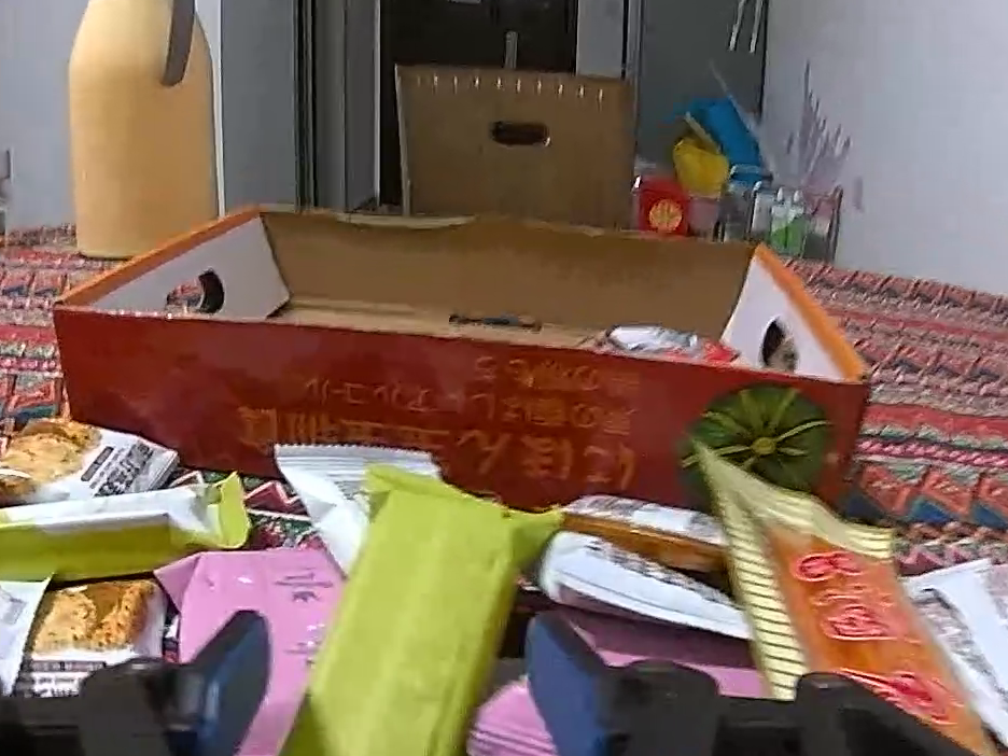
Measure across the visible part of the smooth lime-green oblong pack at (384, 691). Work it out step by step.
True size ≈ 3.7 cm
Opposite edges: (311, 663), (469, 725)
Size in pixels = sqrt((469 - 311)^2 + (725 - 663)^2) = 170 px
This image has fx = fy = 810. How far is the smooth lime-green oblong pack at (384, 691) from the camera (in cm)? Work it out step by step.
Depth = focal length * true size / size in pixels = 810 * 3.7 / 170 = 17.6 cm
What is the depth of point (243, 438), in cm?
31.9
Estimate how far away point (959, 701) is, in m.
0.165
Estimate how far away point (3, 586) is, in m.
0.224
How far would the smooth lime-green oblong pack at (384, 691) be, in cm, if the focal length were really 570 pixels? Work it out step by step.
Depth = focal length * true size / size in pixels = 570 * 3.7 / 170 = 12.4 cm
